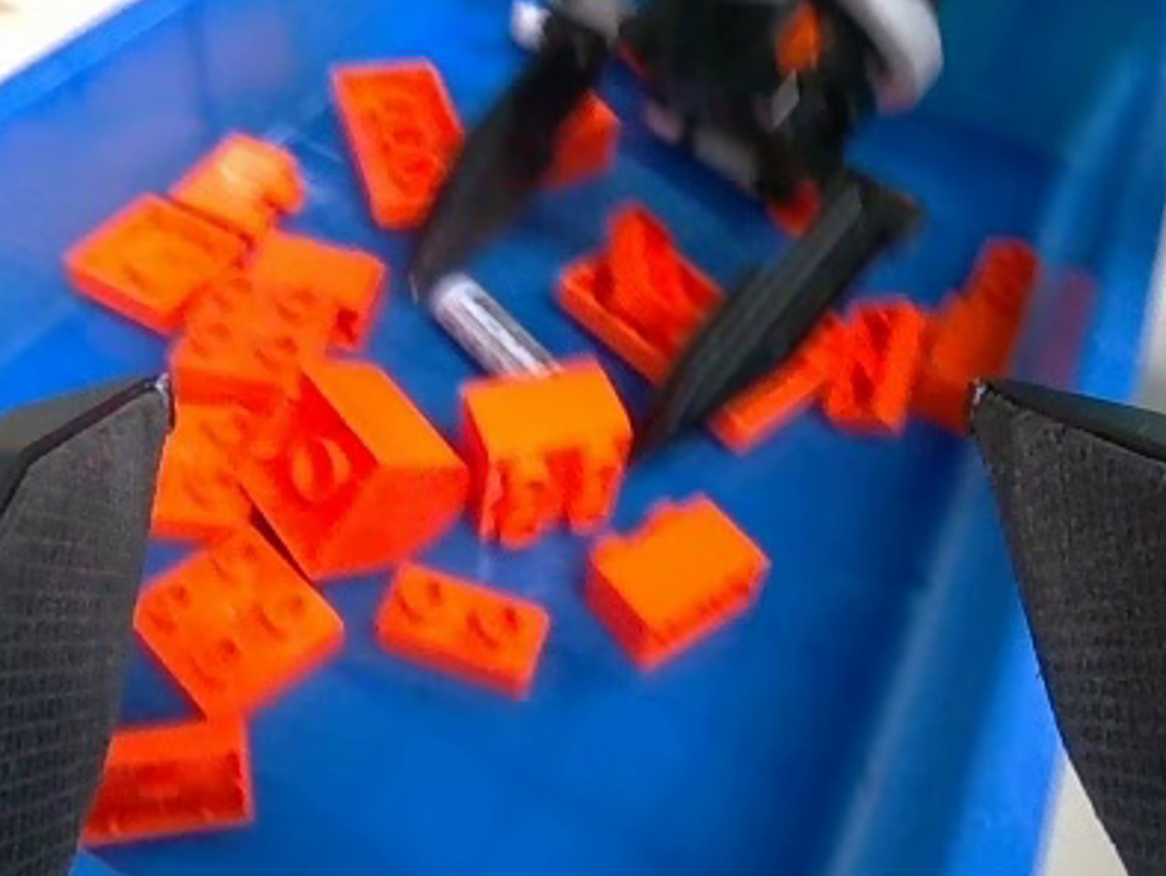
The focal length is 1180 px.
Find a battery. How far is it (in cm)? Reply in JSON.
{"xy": [474, 321], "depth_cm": 27.3}
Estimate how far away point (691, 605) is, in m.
0.221
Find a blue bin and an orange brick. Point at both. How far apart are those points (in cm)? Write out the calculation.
Blue bin: at (776, 833), depth ≈ 20.5 cm
Orange brick: at (469, 631), depth ≈ 22.0 cm
Difference in the image plane ≈ 6.3 cm
Depth difference = 22.0 - 20.5 = 1.5 cm
Straight-line distance = √(difference in the image plane² + depth difference²) = √(6.3² + 1.5²) = 6.5 cm
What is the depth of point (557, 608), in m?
0.233
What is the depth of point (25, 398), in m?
0.263
